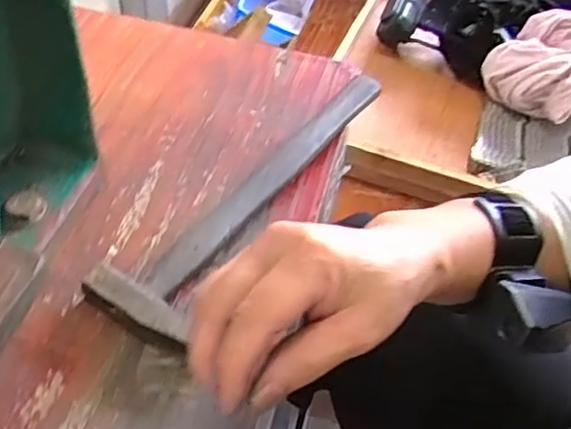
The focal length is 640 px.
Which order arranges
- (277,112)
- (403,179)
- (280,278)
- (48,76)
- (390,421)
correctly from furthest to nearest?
1. (403,179)
2. (390,421)
3. (277,112)
4. (48,76)
5. (280,278)

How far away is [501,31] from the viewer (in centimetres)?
83.5

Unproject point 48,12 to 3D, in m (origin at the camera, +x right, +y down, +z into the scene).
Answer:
(-0.133, -0.113, 0.360)

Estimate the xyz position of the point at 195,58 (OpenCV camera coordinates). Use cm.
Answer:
(-7.6, -13.1, 53.8)

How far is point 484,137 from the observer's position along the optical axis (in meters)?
0.747

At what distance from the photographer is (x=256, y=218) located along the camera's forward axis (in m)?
0.427

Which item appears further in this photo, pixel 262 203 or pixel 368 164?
pixel 368 164

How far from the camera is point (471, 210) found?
358 millimetres

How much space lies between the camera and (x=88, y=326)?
0.367 m

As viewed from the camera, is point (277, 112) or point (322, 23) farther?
point (322, 23)

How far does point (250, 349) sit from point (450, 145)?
566 millimetres

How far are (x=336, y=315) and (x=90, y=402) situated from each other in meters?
0.149

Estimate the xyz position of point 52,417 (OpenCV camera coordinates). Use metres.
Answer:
(-0.119, 0.104, 0.332)

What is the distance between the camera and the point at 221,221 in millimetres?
406

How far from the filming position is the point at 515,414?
0.603 m

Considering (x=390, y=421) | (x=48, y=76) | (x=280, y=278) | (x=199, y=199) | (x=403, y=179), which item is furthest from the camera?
(x=403, y=179)

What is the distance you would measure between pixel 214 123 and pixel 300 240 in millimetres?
241

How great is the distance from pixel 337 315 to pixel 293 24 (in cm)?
120.9

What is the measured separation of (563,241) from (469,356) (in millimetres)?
258

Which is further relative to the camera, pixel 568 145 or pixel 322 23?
pixel 322 23

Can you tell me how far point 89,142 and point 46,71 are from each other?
54 mm

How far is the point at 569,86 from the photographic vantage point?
745 mm

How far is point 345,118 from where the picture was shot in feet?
1.586
